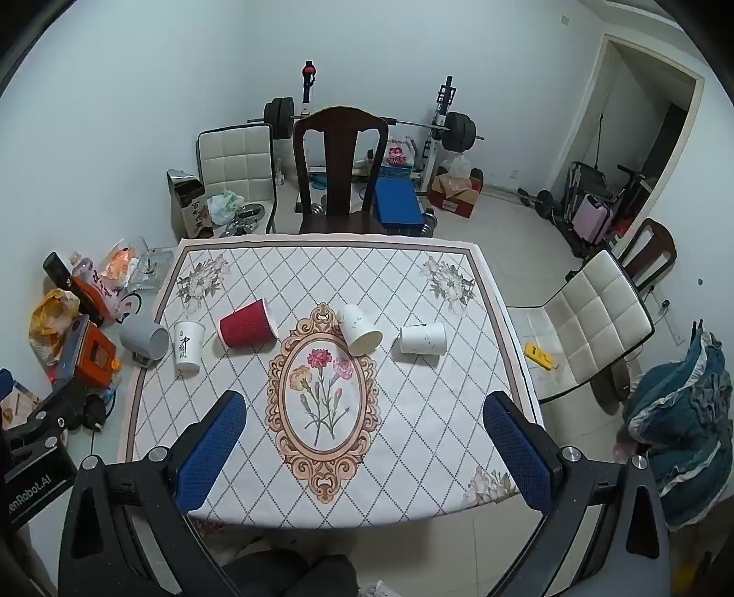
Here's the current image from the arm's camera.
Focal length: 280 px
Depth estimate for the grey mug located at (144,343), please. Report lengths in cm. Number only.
44.6
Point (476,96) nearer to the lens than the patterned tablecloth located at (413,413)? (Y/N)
N.
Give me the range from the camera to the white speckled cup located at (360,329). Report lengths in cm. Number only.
53.2
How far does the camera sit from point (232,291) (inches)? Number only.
25.0
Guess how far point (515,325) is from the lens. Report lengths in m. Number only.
1.056
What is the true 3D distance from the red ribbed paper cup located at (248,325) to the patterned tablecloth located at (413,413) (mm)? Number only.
361
